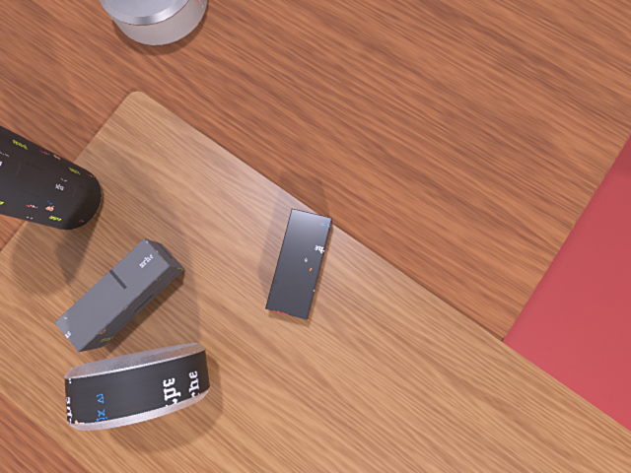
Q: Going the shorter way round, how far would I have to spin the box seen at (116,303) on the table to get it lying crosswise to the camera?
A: 44°
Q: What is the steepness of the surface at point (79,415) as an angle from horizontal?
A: 26°
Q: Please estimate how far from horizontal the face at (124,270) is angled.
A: 0°
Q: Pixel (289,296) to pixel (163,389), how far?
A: 10.3 centimeters
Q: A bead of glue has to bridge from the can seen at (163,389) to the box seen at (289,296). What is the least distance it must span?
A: 4.9 centimeters
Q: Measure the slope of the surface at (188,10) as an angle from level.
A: 90°
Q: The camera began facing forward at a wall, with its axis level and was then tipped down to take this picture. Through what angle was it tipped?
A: 81°
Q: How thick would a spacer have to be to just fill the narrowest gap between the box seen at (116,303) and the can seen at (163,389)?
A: 1.3 centimeters
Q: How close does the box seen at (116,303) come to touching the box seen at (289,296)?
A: 7.2 centimeters
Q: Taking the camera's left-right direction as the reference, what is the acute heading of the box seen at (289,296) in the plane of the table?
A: 76°
